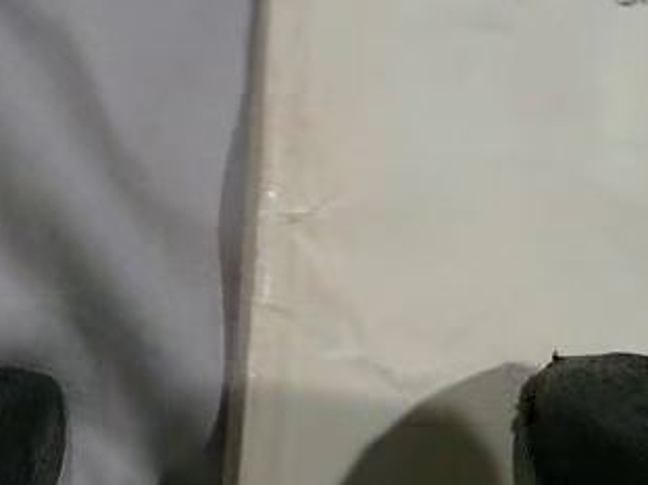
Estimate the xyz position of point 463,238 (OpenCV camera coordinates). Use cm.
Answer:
(1.9, 0.0, 11.6)

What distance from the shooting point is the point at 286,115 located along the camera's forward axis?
112mm

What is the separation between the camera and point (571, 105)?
0.127 metres

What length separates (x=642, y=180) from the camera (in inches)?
5.05

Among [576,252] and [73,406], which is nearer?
[73,406]

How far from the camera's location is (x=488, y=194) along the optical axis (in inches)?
4.67

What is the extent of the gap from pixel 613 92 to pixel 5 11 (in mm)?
86

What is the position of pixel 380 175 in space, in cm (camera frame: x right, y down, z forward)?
(0.7, -0.9, 11.4)

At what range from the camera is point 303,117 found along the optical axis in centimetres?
11.2

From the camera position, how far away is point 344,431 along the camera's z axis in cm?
10.4

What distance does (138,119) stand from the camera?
107mm

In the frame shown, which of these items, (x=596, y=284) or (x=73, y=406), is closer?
(x=73, y=406)

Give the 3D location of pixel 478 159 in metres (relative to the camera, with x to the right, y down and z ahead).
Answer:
(0.021, -0.011, 0.119)

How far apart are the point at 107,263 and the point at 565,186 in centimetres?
6.5

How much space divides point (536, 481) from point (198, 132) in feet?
0.198

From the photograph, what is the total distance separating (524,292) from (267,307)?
0.036m

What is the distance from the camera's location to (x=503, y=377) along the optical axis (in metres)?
0.113

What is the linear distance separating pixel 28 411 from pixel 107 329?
0.60 inches

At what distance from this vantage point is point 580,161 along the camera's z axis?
12.5 cm
